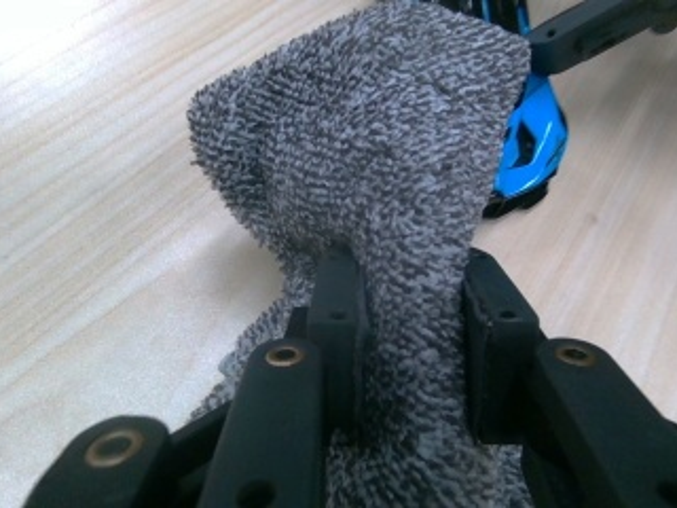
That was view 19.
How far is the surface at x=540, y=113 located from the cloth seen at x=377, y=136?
4.7 inches
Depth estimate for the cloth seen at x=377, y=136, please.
3.3 inches
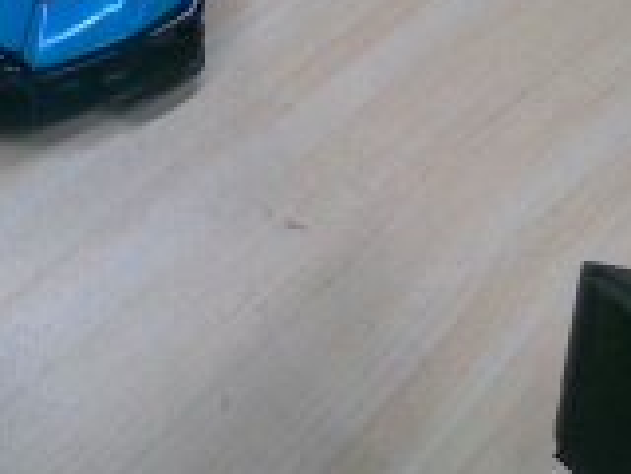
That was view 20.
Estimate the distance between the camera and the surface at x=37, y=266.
4.7 inches
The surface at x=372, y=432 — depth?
5.0 inches
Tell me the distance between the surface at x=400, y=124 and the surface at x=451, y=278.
1.2 inches
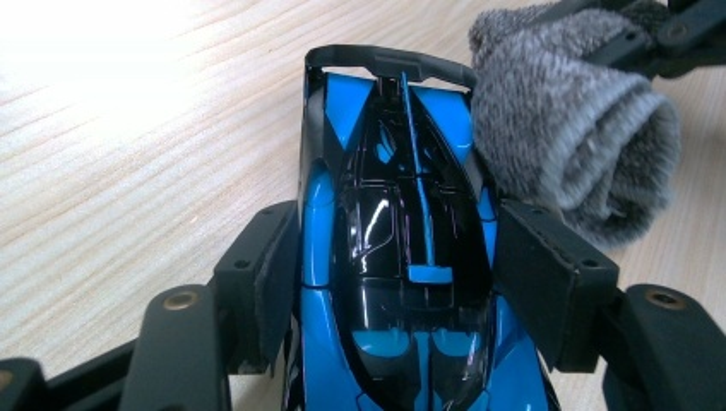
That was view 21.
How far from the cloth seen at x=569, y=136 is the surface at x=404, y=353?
2.8 inches
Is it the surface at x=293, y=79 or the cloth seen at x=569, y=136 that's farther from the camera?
The surface at x=293, y=79
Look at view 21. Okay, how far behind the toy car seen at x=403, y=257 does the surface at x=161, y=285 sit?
1.0 inches
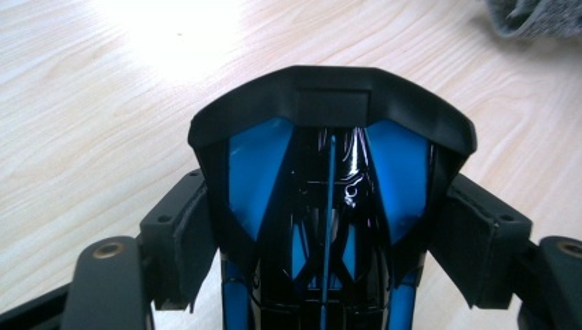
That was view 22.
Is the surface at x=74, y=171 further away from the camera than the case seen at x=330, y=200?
Yep
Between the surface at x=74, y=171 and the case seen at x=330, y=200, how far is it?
7.3 inches
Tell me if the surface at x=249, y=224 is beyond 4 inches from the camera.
Nope
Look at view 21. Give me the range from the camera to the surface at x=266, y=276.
2.7 inches
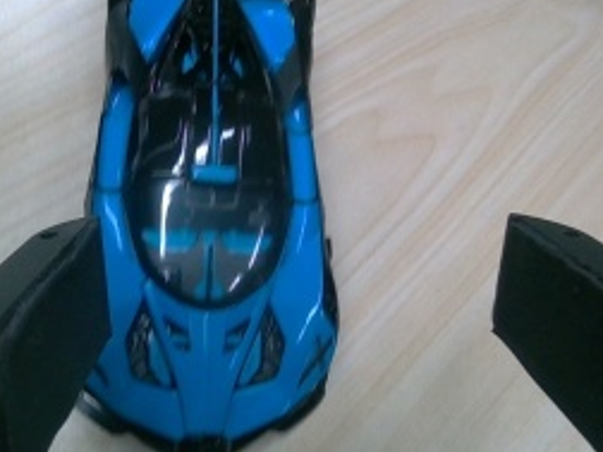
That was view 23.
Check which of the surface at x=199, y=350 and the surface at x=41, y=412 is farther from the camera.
The surface at x=199, y=350
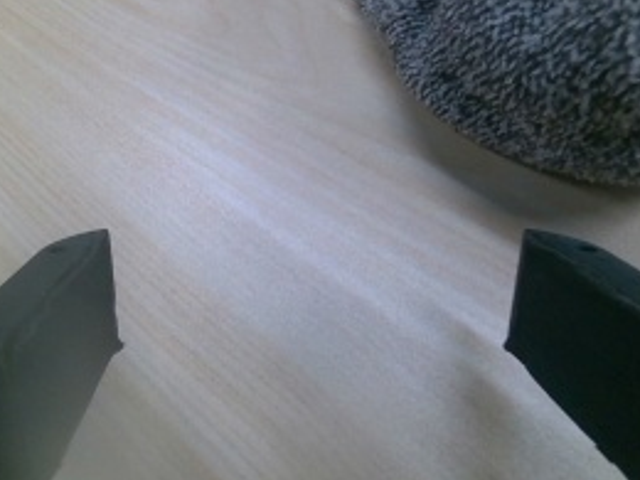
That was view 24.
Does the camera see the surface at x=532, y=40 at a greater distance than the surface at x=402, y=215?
Nope
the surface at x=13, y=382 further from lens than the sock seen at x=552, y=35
Nope
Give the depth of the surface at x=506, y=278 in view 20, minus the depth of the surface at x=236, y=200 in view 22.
2.7 inches
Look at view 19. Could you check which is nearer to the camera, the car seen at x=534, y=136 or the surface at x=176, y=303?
The surface at x=176, y=303
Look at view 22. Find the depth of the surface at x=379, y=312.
3.3 inches
